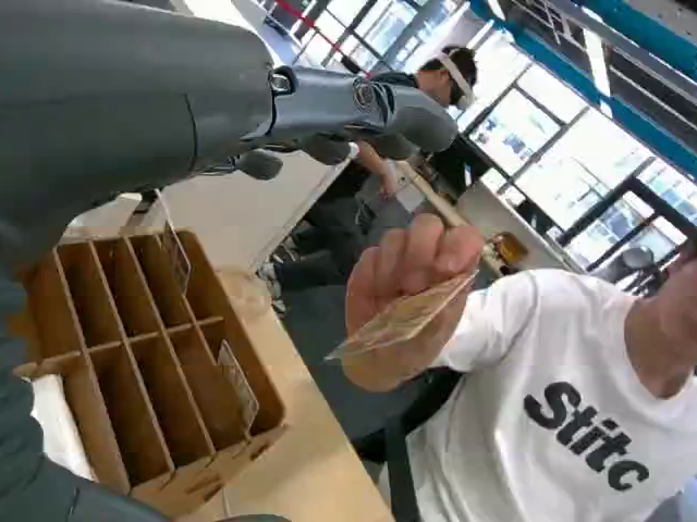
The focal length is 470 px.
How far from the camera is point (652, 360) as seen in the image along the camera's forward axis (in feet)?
1.873

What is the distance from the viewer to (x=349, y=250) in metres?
1.957

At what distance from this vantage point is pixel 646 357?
0.576 metres

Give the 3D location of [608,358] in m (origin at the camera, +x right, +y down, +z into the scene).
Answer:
(0.334, 0.126, 0.600)

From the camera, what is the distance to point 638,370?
23.00 inches

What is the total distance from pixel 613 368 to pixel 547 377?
0.081 metres

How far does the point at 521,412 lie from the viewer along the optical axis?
62.6 centimetres

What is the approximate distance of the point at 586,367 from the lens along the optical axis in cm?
60.8

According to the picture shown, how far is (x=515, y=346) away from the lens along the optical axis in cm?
64.6

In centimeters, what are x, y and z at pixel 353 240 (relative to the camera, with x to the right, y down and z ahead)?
(2.0, -8.4, 195.4)

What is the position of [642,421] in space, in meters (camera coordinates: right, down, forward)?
(0.367, 0.201, 0.581)

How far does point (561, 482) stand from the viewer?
1.973ft

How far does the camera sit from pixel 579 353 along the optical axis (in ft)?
2.020

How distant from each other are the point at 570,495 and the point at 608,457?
0.230ft
